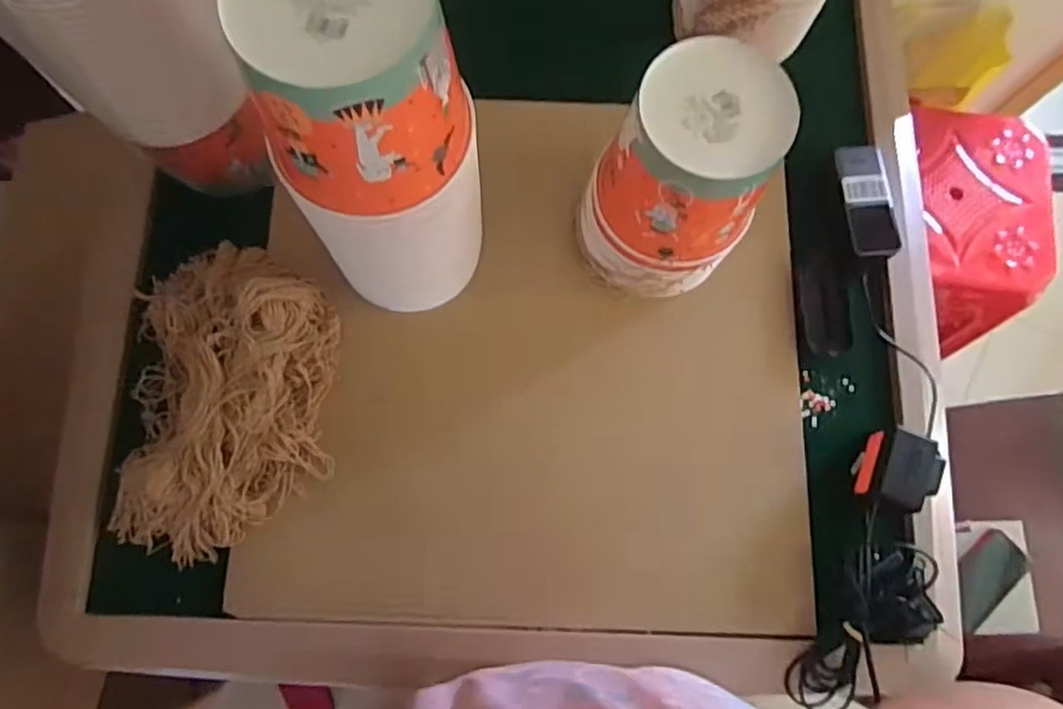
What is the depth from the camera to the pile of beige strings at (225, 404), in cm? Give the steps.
Edge pixels: (227, 241), (183, 567)
True size across the line of sight ≈ 33.0 cm
Size in pixels = √((227 − 183)² + (567 − 241)²) = 329 px
Focal length ≈ 640 px
Depth = focal length × true size / size in pixels = 640 × 33.0 / 329 = 64.2 cm
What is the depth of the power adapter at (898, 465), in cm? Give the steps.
Edge pixels: (856, 456), (941, 484)
True size across the line of sight ≈ 8.8 cm
Size in pixels = √((941 − 856)² + (484 − 456)²) = 89 px
Depth = focal length × true size / size in pixels = 640 × 8.8 / 89 = 63.3 cm
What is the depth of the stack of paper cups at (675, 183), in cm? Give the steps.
Edge pixels: (753, 45), (621, 289)
True size across the line of sight ≈ 26.7 cm
Size in pixels = √((753 − 621)² + (289 − 45)²) = 277 px
Depth = focal length × true size / size in pixels = 640 × 26.7 / 277 = 61.7 cm
